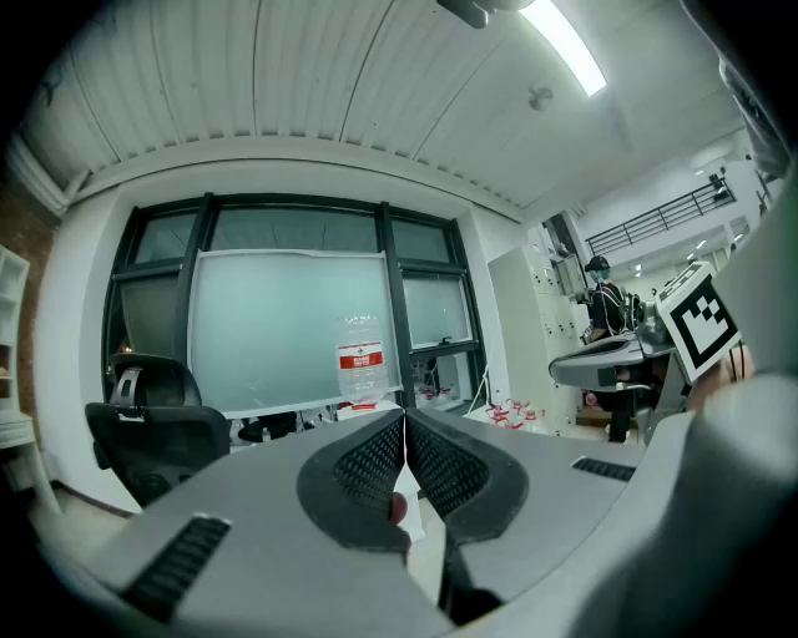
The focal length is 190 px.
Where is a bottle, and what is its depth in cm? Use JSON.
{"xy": [362, 361], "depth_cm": 80.3}
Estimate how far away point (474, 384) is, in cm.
195.3
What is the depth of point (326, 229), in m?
1.579
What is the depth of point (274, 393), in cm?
112.2
